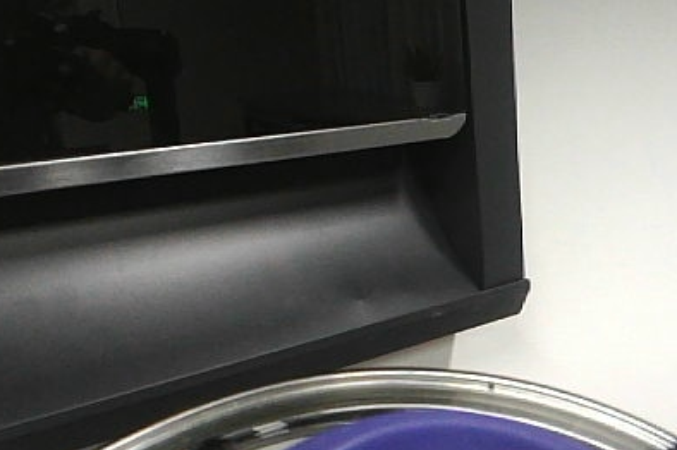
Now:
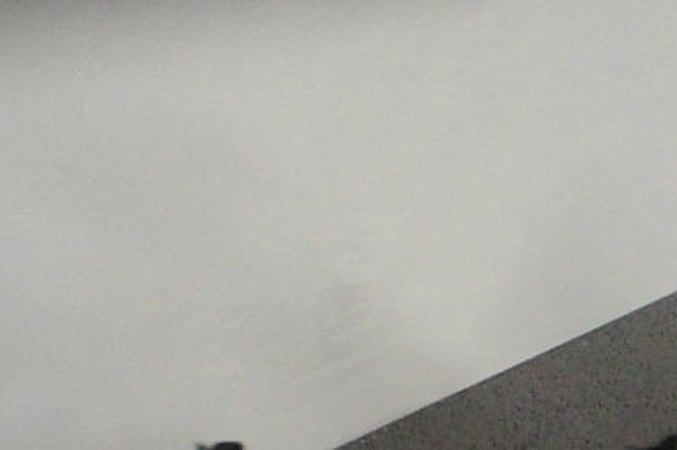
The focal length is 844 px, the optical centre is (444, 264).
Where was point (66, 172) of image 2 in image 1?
out of view
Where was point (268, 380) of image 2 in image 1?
out of view
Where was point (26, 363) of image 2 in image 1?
out of view
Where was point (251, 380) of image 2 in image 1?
out of view
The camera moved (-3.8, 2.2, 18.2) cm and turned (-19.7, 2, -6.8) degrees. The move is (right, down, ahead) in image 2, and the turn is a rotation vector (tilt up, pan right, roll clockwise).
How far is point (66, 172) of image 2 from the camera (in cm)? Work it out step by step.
Match in image 1: out of view, so can't triangulate
Depth ≈ 31.9 cm
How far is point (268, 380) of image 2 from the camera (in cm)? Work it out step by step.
Match in image 1: out of view, so can't triangulate
Depth ≈ 42.3 cm
